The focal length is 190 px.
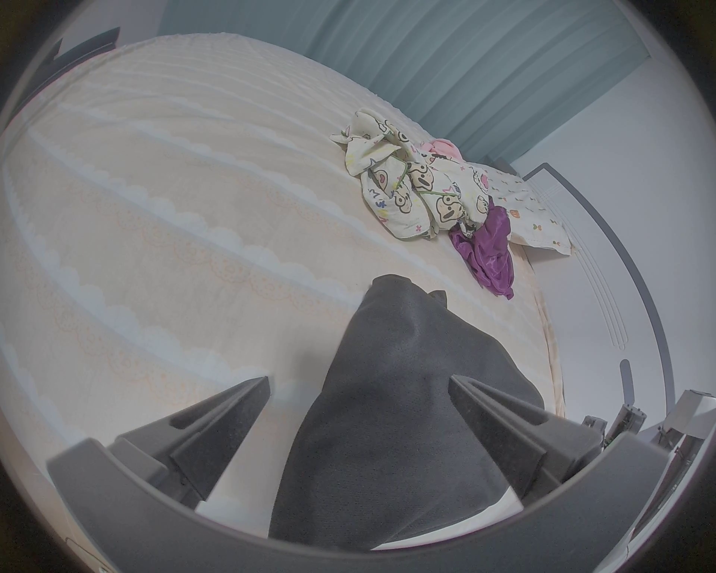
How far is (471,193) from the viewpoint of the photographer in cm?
25.6

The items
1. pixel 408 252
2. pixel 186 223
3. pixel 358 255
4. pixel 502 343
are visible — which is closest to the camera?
pixel 186 223

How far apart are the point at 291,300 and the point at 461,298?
22.6 centimetres

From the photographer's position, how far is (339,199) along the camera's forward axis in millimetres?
192

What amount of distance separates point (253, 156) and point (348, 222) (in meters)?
0.120

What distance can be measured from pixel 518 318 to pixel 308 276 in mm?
500

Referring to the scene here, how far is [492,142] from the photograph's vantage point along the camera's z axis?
41.49 inches

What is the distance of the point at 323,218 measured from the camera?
0.170 meters

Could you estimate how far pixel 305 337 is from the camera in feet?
0.398

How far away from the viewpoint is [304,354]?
116 mm

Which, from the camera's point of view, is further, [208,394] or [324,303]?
[324,303]

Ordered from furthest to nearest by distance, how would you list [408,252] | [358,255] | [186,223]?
[408,252] > [358,255] > [186,223]

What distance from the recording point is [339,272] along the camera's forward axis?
157 millimetres

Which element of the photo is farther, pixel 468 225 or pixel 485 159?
pixel 485 159

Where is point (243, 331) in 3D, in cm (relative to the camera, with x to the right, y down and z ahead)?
(-6.7, 2.6, 10.2)

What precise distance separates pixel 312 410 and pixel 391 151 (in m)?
0.280

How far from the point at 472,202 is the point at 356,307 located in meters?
0.254

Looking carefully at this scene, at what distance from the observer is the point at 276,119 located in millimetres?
201

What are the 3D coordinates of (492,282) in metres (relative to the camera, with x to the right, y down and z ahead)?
(0.245, -0.007, 0.309)

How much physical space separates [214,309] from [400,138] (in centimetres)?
27.0

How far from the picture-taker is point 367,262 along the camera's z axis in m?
0.178

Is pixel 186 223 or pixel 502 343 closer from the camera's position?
pixel 186 223

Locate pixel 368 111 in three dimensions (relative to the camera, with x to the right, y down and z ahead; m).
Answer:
(0.014, -0.232, 0.201)
